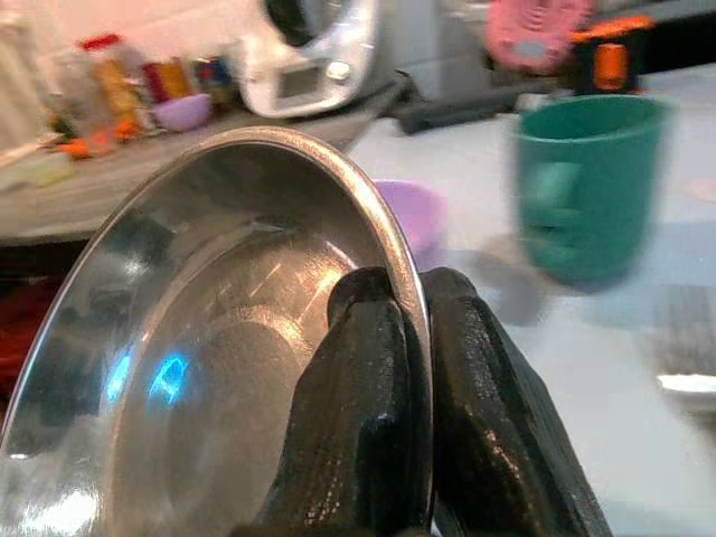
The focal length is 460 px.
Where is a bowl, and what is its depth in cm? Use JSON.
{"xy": [182, 114], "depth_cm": 101.9}
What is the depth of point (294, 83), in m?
0.832
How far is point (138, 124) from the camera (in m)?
1.176
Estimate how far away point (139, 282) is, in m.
0.175
